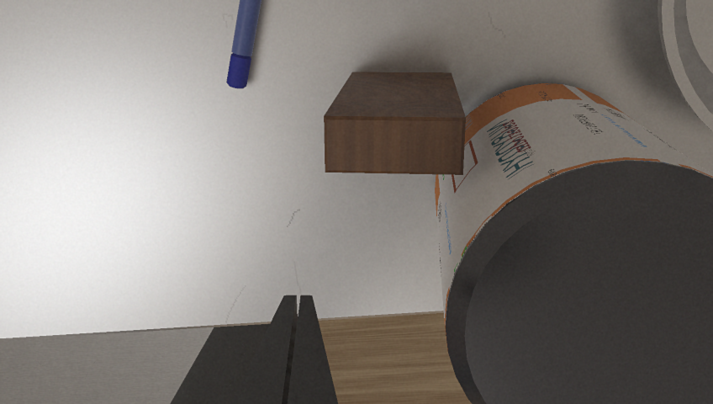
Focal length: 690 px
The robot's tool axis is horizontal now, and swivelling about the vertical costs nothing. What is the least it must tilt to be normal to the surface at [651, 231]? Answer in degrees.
About 90°.

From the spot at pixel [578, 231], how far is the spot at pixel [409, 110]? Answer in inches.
About 2 in.

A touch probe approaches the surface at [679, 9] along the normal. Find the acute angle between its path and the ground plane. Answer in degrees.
About 38°.

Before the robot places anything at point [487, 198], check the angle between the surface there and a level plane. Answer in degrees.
About 90°.

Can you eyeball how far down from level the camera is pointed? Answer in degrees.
About 71°.

